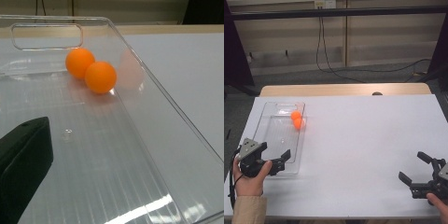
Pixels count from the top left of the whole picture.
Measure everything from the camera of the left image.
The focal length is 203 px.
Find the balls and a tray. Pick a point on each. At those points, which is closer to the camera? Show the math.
Balls: pixel (91, 70), depth ≈ 24.7 cm
Tray: pixel (187, 126), depth ≈ 14.3 cm
Compare the depths: 14.3 < 24.7
Closer to the camera: tray
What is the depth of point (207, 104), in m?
0.29
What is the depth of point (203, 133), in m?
0.25
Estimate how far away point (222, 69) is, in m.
0.38
